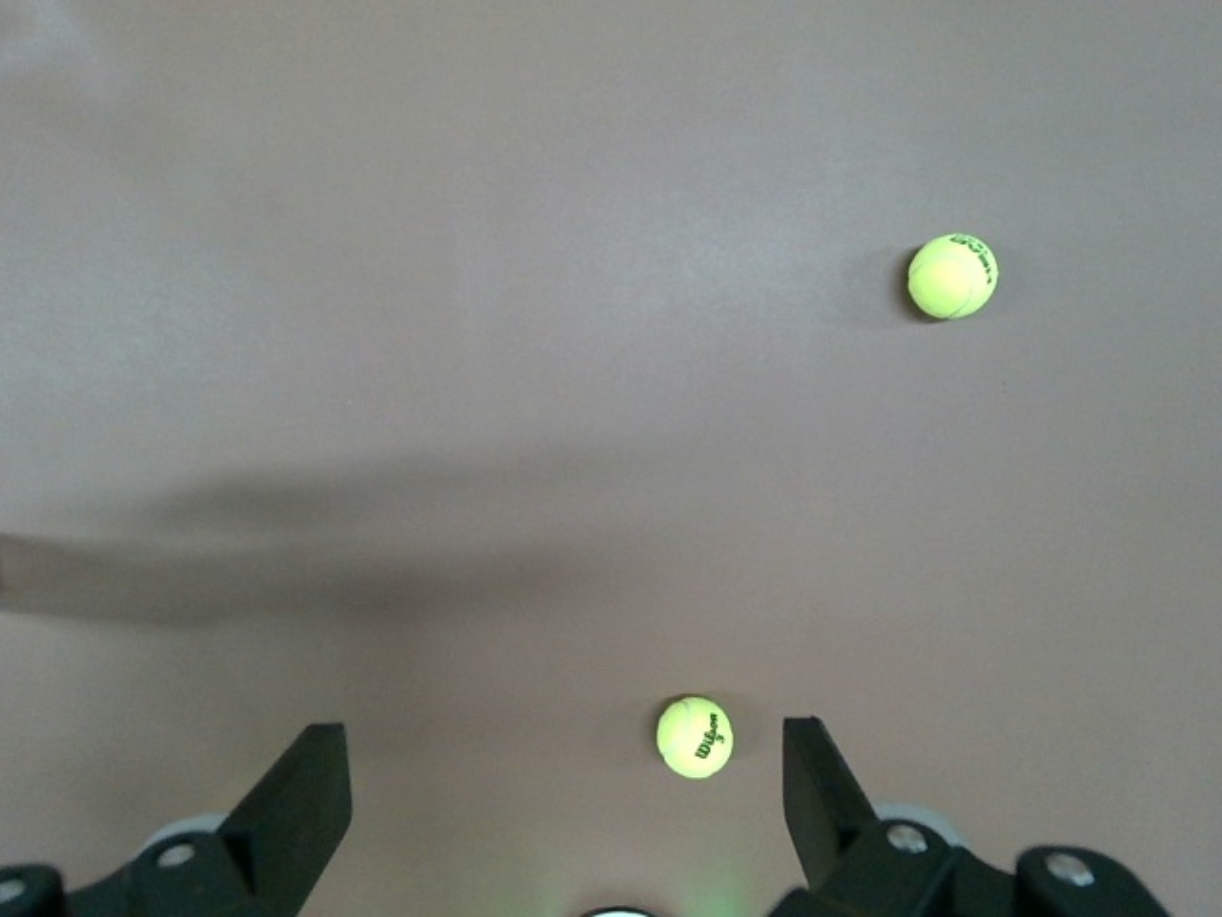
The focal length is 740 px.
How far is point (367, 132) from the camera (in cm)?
61.6
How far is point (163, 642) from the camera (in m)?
0.697
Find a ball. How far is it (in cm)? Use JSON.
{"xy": [692, 736], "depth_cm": 64.0}
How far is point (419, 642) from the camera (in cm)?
69.2
